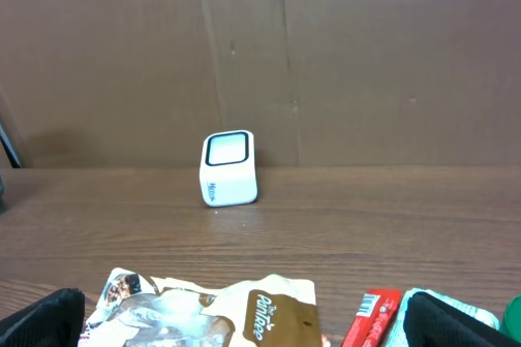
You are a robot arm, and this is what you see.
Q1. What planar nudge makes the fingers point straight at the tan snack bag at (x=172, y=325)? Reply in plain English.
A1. Shift it 6.9 centimeters left and 17.5 centimeters down.

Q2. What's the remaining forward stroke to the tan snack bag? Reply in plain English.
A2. 15.4 centimeters more.

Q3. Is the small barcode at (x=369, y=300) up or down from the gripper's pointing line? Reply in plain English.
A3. Move down.

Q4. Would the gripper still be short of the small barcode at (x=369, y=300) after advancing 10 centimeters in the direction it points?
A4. yes

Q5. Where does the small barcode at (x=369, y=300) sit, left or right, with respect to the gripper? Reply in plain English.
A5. Right.

